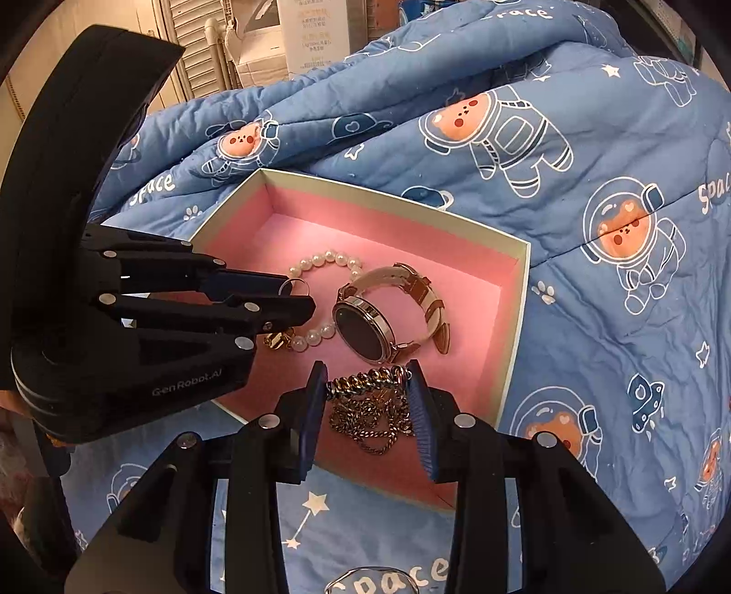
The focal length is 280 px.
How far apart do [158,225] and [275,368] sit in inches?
7.67

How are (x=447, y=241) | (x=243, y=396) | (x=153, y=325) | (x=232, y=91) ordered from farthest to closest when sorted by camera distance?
1. (x=232, y=91)
2. (x=447, y=241)
3. (x=243, y=396)
4. (x=153, y=325)

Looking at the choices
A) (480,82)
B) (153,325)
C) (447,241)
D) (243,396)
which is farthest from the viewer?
(480,82)

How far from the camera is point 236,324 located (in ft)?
0.330

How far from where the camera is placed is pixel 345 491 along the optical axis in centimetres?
12.1

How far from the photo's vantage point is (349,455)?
0.442 ft

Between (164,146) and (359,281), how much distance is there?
0.841ft

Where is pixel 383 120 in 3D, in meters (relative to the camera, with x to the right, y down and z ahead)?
(0.016, -0.152, 0.211)

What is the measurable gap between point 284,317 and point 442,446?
0.308ft

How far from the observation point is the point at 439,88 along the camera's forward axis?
0.638 feet

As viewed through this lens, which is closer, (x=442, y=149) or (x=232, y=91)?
(x=442, y=149)

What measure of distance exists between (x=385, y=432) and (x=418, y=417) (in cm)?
6.1

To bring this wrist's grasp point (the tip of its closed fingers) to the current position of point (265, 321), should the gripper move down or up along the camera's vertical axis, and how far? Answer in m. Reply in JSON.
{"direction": "up", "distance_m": 0.024}

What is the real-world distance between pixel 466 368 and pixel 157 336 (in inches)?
6.15

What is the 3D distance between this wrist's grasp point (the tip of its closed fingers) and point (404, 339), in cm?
4.7

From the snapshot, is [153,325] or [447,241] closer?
[153,325]

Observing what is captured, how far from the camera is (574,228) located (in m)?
0.157

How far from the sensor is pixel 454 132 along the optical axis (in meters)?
0.169

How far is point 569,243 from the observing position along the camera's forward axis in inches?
6.48

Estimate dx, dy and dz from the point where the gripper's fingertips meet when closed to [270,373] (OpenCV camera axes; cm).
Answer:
(-5.8, 1.1, 3.1)

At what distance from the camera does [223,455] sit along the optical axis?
0.201 feet

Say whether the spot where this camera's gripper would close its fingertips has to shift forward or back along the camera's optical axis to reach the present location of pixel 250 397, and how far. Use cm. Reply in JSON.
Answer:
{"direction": "forward", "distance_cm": 2.2}

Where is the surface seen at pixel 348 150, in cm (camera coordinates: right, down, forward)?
(-1.5, -13.1, 23.1)

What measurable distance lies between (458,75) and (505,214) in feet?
0.426

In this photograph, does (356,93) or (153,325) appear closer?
(153,325)

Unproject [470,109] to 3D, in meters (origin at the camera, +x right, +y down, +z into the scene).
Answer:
(0.075, -0.131, 0.157)

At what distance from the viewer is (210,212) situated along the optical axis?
0.230 metres
